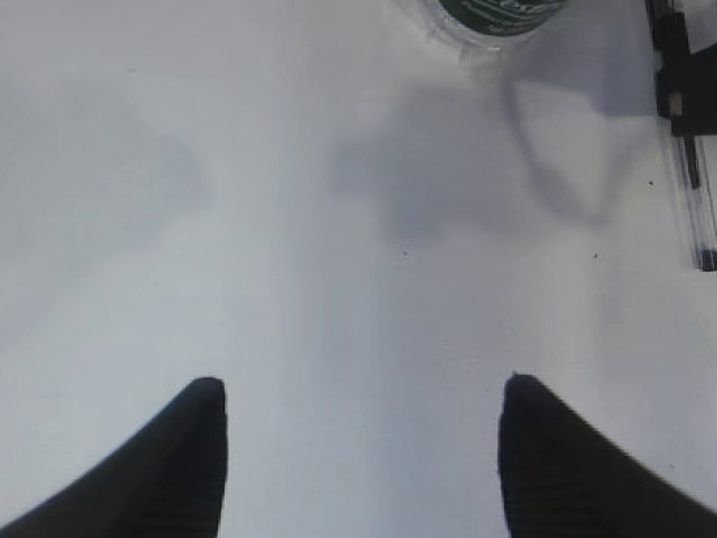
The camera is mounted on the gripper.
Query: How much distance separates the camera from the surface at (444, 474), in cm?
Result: 27.7 centimetres.
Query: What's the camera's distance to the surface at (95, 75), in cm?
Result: 25.2 centimetres.
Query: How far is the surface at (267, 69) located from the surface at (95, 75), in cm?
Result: 6.7 centimetres.
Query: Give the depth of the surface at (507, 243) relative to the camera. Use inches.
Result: 10.9 inches.
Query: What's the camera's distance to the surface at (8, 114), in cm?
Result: 24.8 centimetres.
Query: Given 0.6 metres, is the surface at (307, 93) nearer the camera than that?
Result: Yes.
